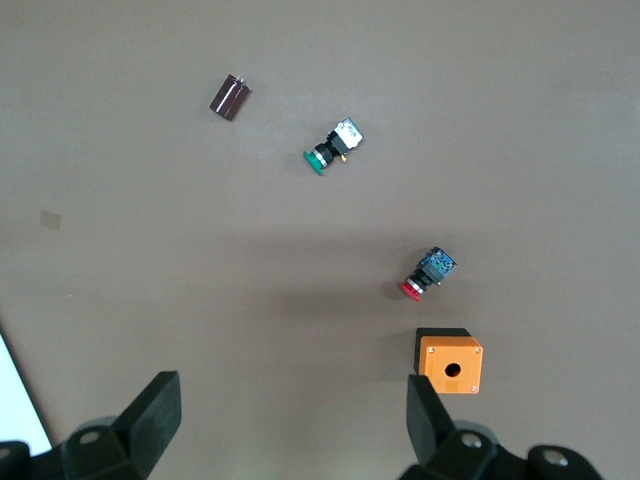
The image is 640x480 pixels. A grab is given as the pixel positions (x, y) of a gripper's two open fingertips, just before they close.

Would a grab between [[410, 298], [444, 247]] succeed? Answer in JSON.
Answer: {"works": true}

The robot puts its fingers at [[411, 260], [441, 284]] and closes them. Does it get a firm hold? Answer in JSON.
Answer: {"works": true}

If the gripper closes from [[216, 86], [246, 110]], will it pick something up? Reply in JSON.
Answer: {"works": true}

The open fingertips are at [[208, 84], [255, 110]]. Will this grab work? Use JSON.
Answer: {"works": true}

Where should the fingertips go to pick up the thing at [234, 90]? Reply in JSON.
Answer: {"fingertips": [[215, 88], [247, 109]]}

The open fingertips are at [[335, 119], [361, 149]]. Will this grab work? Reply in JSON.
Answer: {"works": true}

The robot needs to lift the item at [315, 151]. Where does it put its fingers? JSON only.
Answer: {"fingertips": [[321, 132], [349, 166]]}

